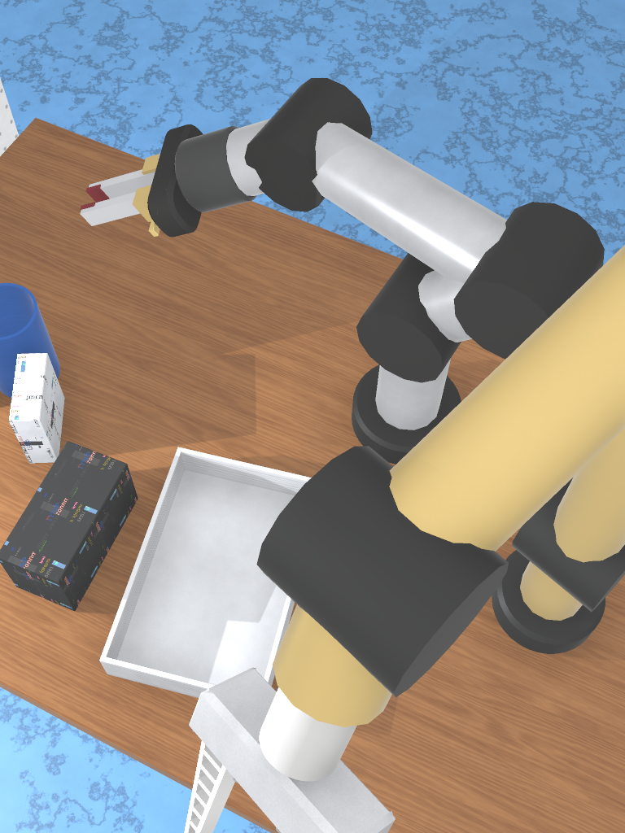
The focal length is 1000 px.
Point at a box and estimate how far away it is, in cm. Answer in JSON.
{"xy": [69, 525], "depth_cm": 87.5}
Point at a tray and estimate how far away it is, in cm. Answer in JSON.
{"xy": [203, 579], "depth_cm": 92.6}
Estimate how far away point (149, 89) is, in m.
2.210
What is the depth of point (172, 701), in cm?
87.2
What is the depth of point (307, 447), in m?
1.003
